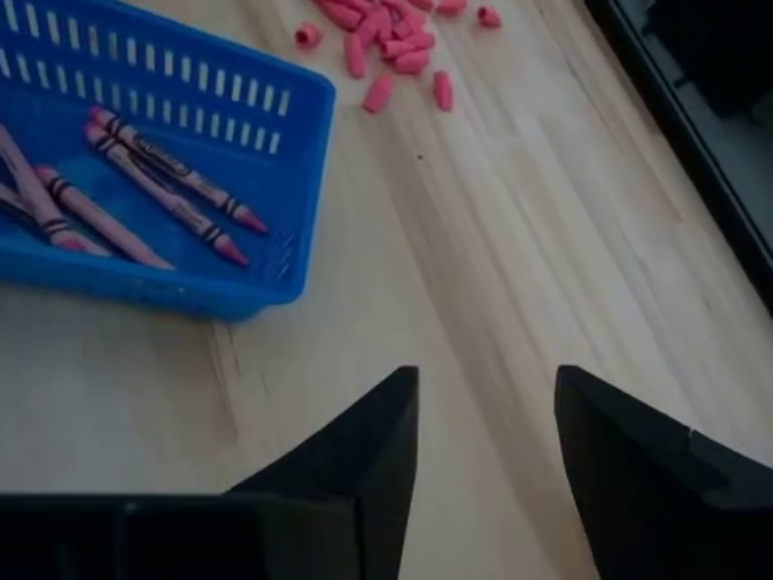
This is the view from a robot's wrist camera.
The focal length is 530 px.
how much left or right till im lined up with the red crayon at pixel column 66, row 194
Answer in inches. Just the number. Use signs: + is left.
6.5
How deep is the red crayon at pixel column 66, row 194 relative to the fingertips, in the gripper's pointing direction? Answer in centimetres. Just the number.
11.7
